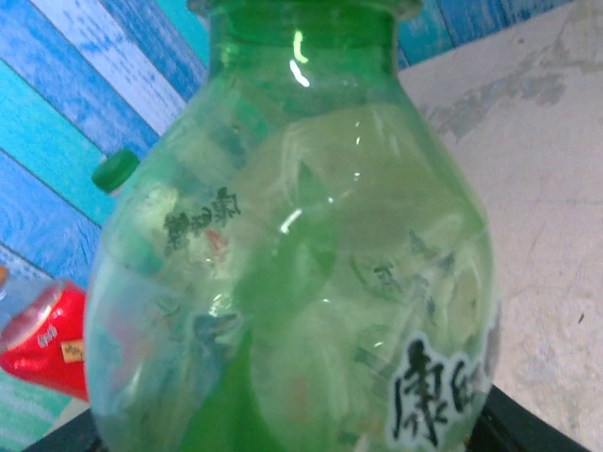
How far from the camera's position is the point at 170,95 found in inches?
26.46

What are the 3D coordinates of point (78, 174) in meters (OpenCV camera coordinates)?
(-0.335, -0.077, 0.544)

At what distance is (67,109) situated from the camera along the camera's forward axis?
543 mm

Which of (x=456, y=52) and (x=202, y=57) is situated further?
(x=202, y=57)

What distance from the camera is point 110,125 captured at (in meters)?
0.587

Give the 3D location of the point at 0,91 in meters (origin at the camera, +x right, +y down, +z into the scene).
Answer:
(-0.404, -0.180, 0.486)

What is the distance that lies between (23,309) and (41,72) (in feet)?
1.483

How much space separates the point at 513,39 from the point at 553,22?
44 millimetres

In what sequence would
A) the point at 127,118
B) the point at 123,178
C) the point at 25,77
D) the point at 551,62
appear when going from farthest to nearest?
the point at 127,118 → the point at 25,77 → the point at 551,62 → the point at 123,178

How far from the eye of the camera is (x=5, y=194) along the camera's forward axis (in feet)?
1.563

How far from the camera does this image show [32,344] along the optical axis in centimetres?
21.9

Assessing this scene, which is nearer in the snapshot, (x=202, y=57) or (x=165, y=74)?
(x=165, y=74)

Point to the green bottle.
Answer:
[301, 245]

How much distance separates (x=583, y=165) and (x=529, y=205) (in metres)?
0.053

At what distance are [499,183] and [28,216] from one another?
0.572m

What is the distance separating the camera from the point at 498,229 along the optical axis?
29.3 centimetres

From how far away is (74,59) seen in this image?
557 millimetres

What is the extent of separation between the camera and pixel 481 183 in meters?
0.338
